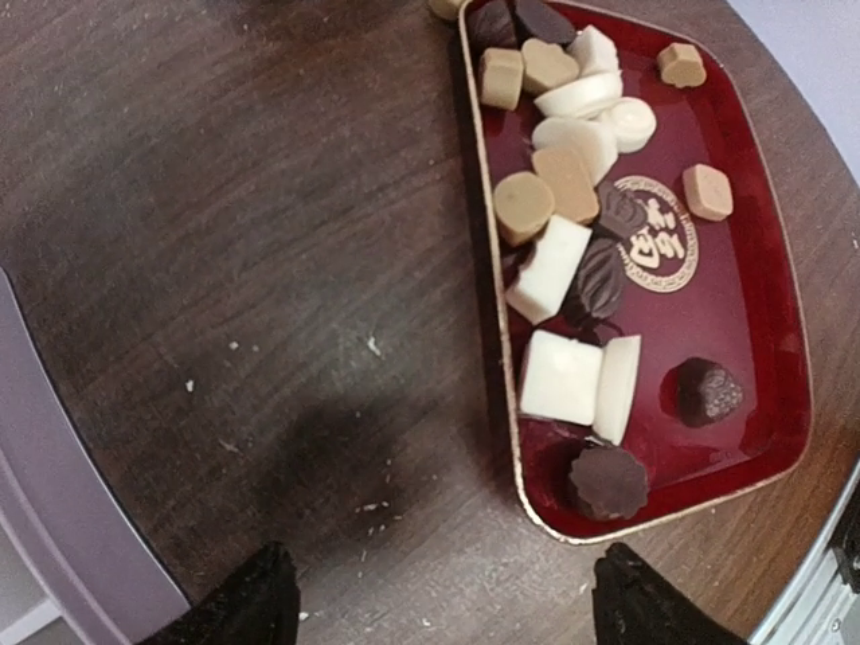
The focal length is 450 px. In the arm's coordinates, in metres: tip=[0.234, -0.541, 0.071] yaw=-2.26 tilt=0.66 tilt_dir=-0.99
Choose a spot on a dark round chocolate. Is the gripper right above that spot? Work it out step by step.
Dark round chocolate: at (608, 477)
Spot straight below the gripper: (409, 519)
Offset right in the picture: about 0.065 m
Offset up in the picture: about 0.014 m
Picture right, in the arm's axes = (cos(yaw), sin(yaw)) = (cos(-2.26), sin(-2.26)) = (-0.636, -0.772)
Picture up, in the arm's axes = (-sin(yaw), cos(yaw)) = (0.772, -0.636)
Move = offset right * picture right + offset up * picture up = 0.065 * (-0.636, -0.772) + 0.014 * (0.772, -0.636) = (-0.031, -0.059) m
New position = tip + move = (0.234, -0.541) + (-0.031, -0.059) = (0.203, -0.600) m
Length of the move = sqrt((-0.031)^2 + (-0.059)^2) = 0.067 m
Lined up (within 0.02 m)? 0.067 >= 0.02, so no
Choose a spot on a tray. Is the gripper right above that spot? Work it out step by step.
Tray: at (723, 303)
Spot straight below the gripper: (409, 519)
Offset right in the picture: about 0.149 m
Offset up in the picture: about 0.088 m
Picture right, in the arm's axes = (cos(yaw), sin(yaw)) = (cos(-2.26), sin(-2.26)) = (-0.636, -0.772)
Picture up, in the arm's axes = (-sin(yaw), cos(yaw)) = (0.772, -0.636)
Move = offset right * picture right + offset up * picture up = 0.149 * (-0.636, -0.772) + 0.088 * (0.772, -0.636) = (-0.027, -0.171) m
New position = tip + move = (0.234, -0.541) + (-0.027, -0.171) = (0.207, -0.712) m
Length of the move = sqrt((-0.027)^2 + (-0.171)^2) = 0.173 m
Lined up (within 0.02 m)? 0.173 >= 0.02, so no
